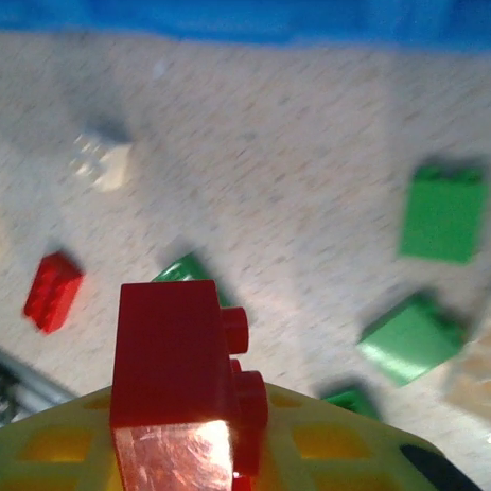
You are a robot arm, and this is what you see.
Looking from the camera, on which side of the green lego at x=443, y=212 would you fail to find the red lego at x=57, y=281, right or left? Format: JSON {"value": "right"}
To bring the red lego at x=57, y=281 to the middle of the view, should the image content be dragged left or right? Format: JSON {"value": "right"}
If the image were mistakenly rotated a full 360 degrees, which side of centre would the green lego at x=443, y=212 land on, left or right? Format: JSON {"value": "right"}
Moving the red lego at x=57, y=281 and the green lego at x=443, y=212 only sideways so that one eclipses the other as seen from the camera, which gets eclipsed, the green lego at x=443, y=212 or the red lego at x=57, y=281? Format: JSON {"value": "the red lego"}
Using a camera frame where z increases straight out from the lens, is the z value of the green lego at x=443, y=212 larger than that of the red lego at x=57, y=281? Format: JSON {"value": "no"}
